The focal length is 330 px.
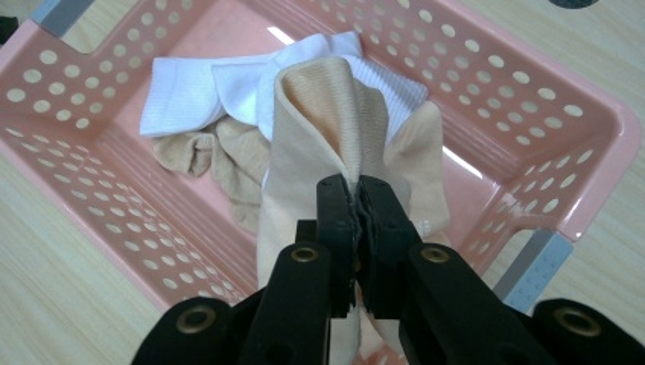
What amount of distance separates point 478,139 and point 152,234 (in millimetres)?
224

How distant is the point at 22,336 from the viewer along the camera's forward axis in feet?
0.810

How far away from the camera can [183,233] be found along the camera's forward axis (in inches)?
9.24

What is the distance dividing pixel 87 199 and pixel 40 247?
11.9cm

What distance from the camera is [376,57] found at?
0.798 feet

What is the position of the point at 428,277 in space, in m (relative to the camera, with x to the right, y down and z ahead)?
(0.021, 0.018, 0.064)

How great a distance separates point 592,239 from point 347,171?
205 mm

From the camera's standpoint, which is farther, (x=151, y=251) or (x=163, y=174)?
(x=163, y=174)

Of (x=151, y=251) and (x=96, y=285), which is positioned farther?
(x=96, y=285)

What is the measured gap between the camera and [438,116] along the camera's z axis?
0.180 metres

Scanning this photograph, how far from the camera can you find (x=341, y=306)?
0.081 meters

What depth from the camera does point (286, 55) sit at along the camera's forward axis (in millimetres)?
222

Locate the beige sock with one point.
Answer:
(320, 143)

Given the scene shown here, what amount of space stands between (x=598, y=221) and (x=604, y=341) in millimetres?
217

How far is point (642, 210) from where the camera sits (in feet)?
0.713

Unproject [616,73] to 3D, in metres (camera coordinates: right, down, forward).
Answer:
(0.208, -0.077, 0.232)

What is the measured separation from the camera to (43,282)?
251 millimetres

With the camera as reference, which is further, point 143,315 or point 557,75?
point 143,315
